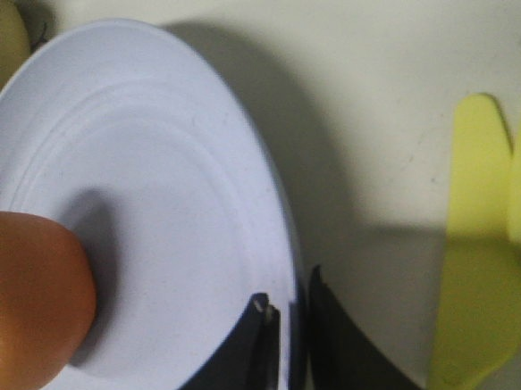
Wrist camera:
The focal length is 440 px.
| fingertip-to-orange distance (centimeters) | 10 |
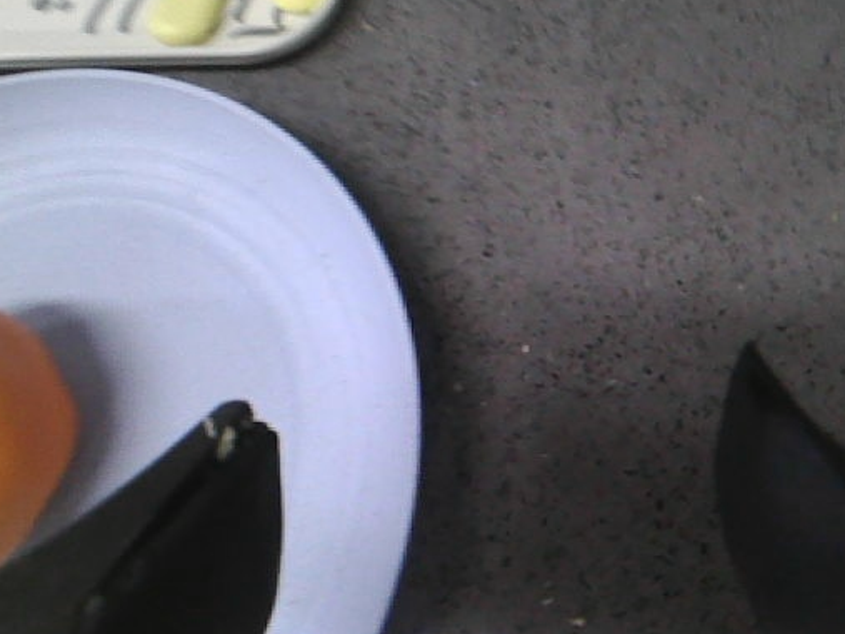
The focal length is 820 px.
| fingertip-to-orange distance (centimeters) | 14 |
